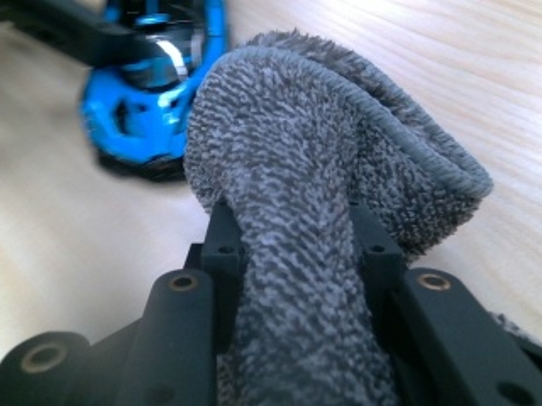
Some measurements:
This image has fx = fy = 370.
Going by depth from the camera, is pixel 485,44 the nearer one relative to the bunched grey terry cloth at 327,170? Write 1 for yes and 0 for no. 0
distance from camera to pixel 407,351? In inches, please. 2.6 in
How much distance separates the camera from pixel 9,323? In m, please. 0.129 m
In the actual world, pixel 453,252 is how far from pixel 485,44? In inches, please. 4.8 in
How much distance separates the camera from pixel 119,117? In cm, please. 15.0 cm
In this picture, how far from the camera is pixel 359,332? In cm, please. 6.5 cm
